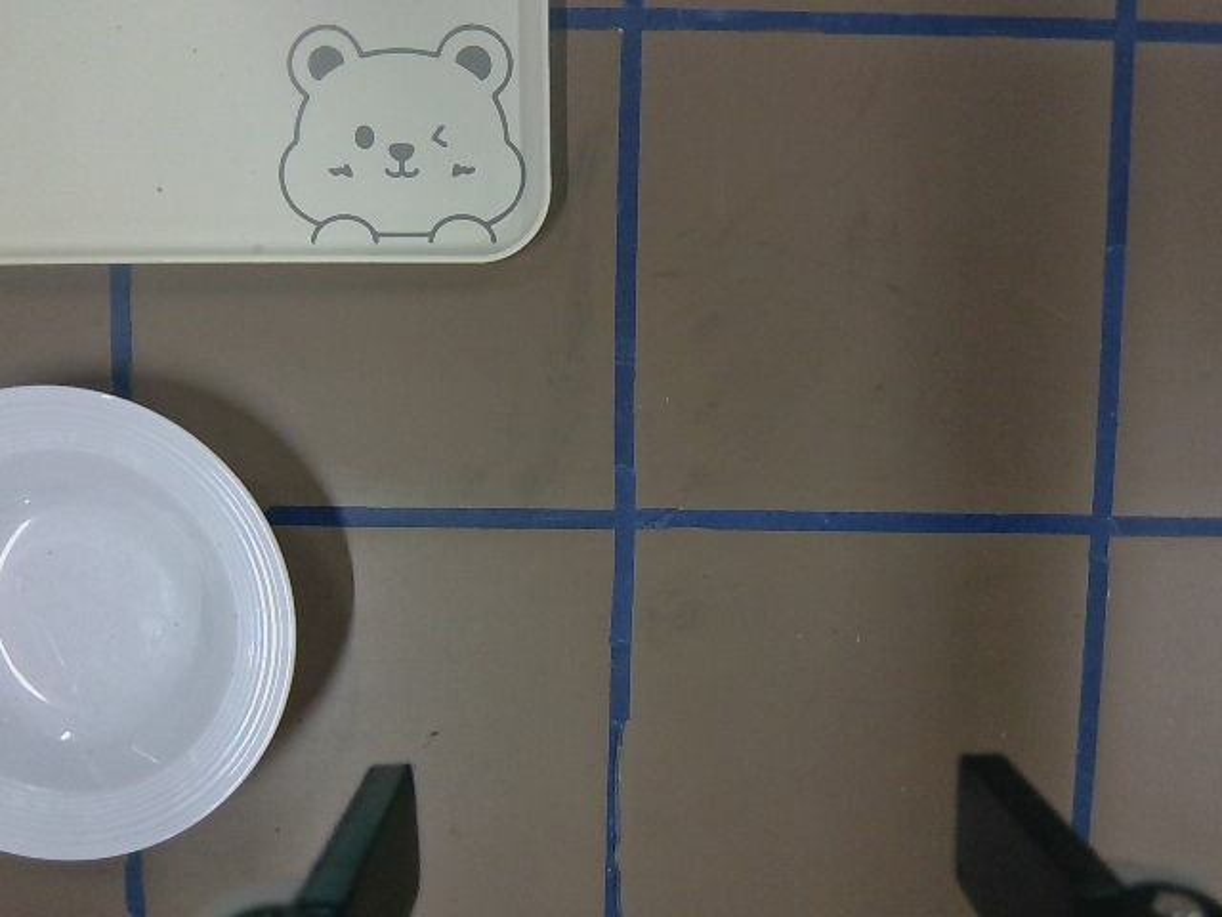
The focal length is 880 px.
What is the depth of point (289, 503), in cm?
42.9
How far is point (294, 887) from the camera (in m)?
0.444
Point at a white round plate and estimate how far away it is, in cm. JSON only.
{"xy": [146, 600], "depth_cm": 42.4}
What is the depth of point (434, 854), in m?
0.443
